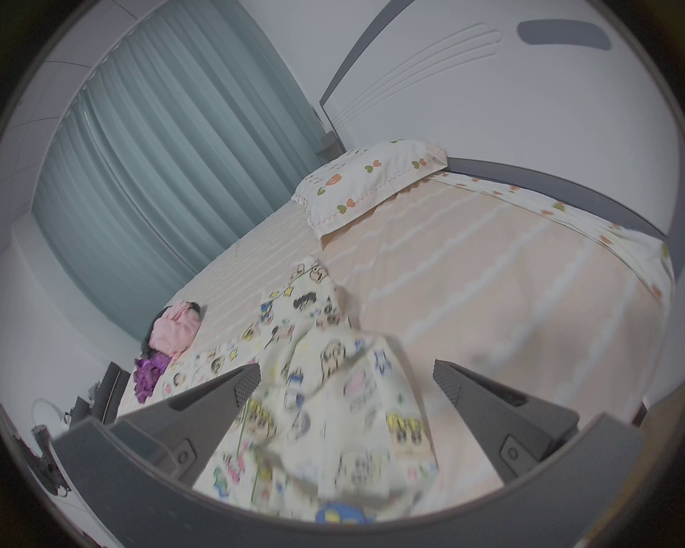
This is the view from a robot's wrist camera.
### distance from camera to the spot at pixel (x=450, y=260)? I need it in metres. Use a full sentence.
The range from the camera to the spot at pixel (x=450, y=260) is 0.231 metres.

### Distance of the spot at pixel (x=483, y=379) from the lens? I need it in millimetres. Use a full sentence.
From where the picture was taken, the spot at pixel (x=483, y=379) is about 57 millimetres away.

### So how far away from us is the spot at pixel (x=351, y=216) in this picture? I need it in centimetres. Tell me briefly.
The spot at pixel (x=351, y=216) sits 42.0 centimetres from the camera.

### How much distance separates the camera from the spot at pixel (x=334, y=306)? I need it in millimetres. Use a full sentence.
The spot at pixel (x=334, y=306) lies at roughly 255 millimetres from the camera.

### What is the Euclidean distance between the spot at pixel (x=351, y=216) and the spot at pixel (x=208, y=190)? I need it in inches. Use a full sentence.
The segment joining the spot at pixel (x=351, y=216) and the spot at pixel (x=208, y=190) has a length of 56.2 inches.

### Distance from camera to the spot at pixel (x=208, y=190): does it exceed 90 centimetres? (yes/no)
yes

